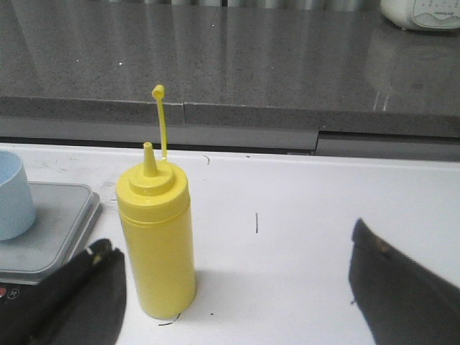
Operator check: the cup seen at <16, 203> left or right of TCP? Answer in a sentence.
Relative to the gripper, the cup seen at <16, 203> is on the left.
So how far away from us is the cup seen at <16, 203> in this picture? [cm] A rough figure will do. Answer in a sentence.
The camera sees the cup seen at <16, 203> at a depth of 39 cm.
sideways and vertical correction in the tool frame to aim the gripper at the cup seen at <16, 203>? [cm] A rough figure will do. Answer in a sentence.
The alignment correction needed for the cup seen at <16, 203> in the tool frame is 23 cm left and 10 cm down.
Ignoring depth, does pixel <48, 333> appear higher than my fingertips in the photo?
No.
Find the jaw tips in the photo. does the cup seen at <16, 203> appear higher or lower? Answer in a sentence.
In the photo, the cup seen at <16, 203> appears higher than the jaw tips.
